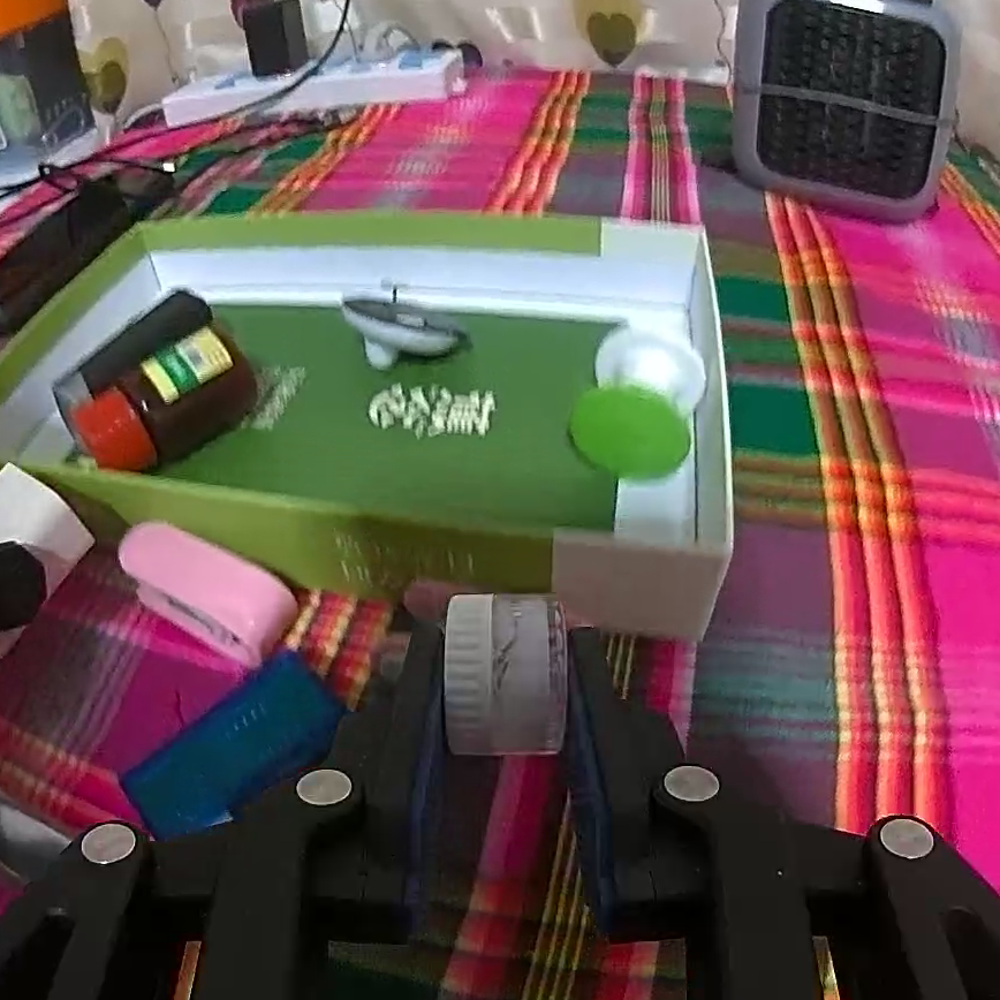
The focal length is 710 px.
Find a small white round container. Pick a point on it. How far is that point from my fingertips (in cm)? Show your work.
Where the fingertips would meet: at (501, 666), depth ≈ 12.9 cm
Small white round container: at (502, 679), depth ≈ 10.2 cm
Ahead = object depth − fingertip depth = 10.2 − 12.9 = -2.7 cm
Right of the fingertips ≈ 0.0 cm
Down from the fingertips ≈ -0.6 cm
Distance = √(ahead² + right² + down²) = √((-2.7)² + 0.0² + (-0.6)²) = 2.8 cm
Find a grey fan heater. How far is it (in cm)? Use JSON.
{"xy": [848, 91], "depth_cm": 27.8}
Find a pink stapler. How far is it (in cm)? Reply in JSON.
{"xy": [209, 592], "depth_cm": 15.4}
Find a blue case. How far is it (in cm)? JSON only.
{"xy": [237, 736], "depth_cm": 13.6}
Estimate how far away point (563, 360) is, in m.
0.238
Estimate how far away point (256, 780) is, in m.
0.129
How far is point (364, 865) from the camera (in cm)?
6.9
